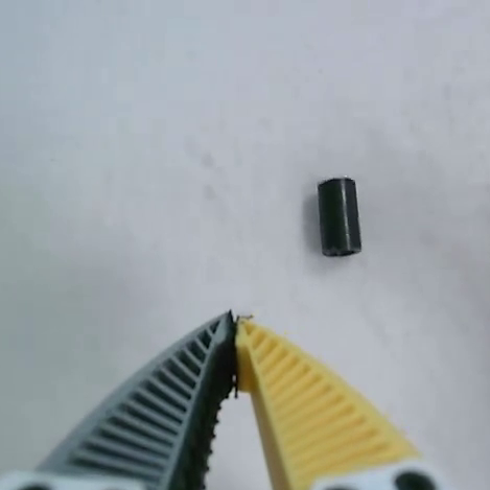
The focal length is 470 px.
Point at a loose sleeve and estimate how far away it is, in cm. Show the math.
Position in the image: (339, 217)
Edge pixels: (335, 177), (342, 255)
Size in pixels = √((342 − 335)² + (255 − 177)²) = 78 px
True size ≈ 3.7 cm
Distance from the camera = focal length × true size ÷ size in pixels = 470 × 3.7 ÷ 78 = 22.3 cm
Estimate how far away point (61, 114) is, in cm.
27.4
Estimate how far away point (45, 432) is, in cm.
23.0
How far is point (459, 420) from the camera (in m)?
0.205
